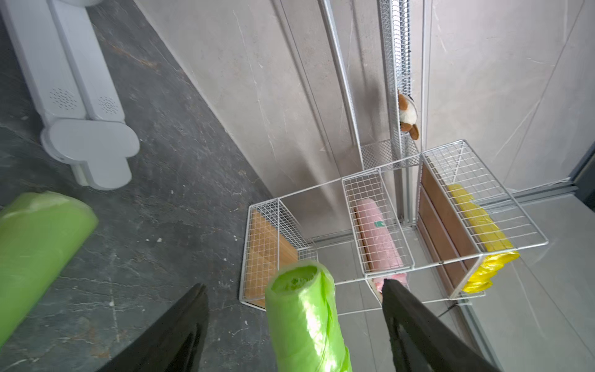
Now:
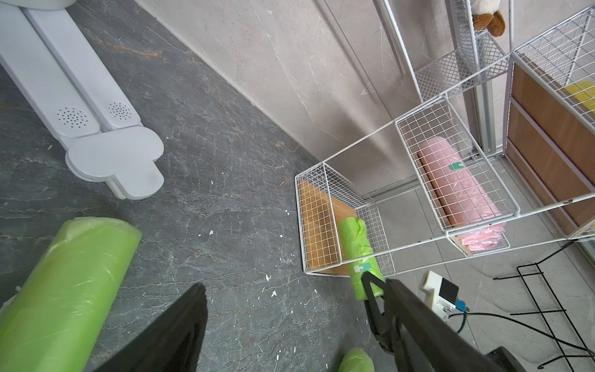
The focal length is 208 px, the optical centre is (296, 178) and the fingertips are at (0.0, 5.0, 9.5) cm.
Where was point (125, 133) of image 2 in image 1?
[106, 126]
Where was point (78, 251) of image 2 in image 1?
[37, 223]
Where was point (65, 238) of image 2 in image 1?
[28, 208]
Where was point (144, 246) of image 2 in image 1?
[90, 237]
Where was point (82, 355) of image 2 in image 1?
[3, 335]
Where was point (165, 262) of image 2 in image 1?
[106, 258]
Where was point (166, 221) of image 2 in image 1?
[119, 218]
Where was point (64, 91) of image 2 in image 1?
[62, 74]
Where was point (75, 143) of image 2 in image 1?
[58, 122]
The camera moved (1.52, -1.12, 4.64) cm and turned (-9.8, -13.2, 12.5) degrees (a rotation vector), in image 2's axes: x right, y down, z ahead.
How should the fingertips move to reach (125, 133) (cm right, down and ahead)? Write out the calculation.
Match in image 1: (106, 126)
Lens distortion: small
With the camera's turn undone = (106, 126) rotated by (9.8, 13.2, -12.5) degrees = (166, 132)
Disparity in x = 166 - 125 = 41 px
Pixels from centre = 166 - 296 = -130 px
Depth = (focal length × move right - pixels from centre × move ahead) / disparity = (208 × 1.52 - (-130) × 4.64) / 41 = (316.16 - (-603.2)) / 41 = 919.36 / 41 = 22.4 cm
Right of the camera ≈ -18.5 cm
Down from the camera ≈ -4.5 cm
From the fingertips = (right, down, depth) - fingertips = (-18.5, -4.5, 22.4) - (0.0, 5.0, 9.5) = (-18.5, -9.5, 12.9) cm
Between the fingers? no
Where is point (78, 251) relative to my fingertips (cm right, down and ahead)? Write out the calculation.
Match in image 1: (37, 223)
Lens distortion: small
With the camera's turn undone = (37, 223) rotated by (9.8, 13.2, -12.5) degrees = (147, 219)
Disparity in x = 147 - 78 = 69 px
Pixels from centre = 147 - 296 = -149 px
Depth = (focal length × move right - pixels from centre × move ahead) / disparity = (208 × 1.52 - (-149) × 4.64) / 69 = (316.16 - (-691.36)) / 69 = 1007.52 / 69 = 14.6 cm
Right of the camera ≈ -15.3 cm
Down from the camera ≈ 4.8 cm
From the fingertips = (right, down, depth) - fingertips = (-15.3, 4.8, 14.6) - (0.0, 5.0, 9.5) = (-15.3, -0.2, 5.1) cm
Between the fingers? no
